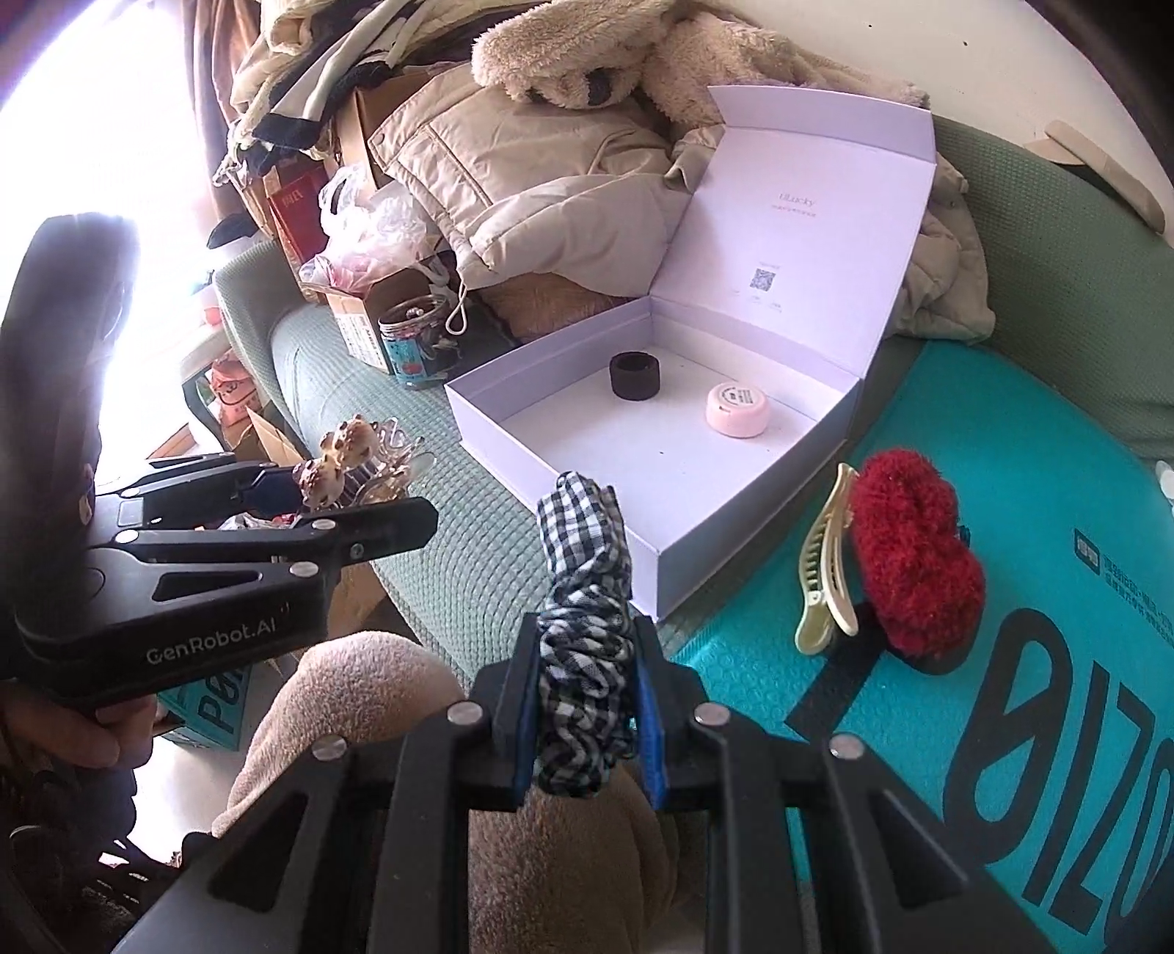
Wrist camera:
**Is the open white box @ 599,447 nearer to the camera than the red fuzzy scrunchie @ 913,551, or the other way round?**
The red fuzzy scrunchie.

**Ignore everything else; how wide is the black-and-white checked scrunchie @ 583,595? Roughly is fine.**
1 inch.

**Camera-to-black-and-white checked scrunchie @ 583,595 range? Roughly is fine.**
4 inches.

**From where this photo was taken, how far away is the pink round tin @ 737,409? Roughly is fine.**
12 inches.

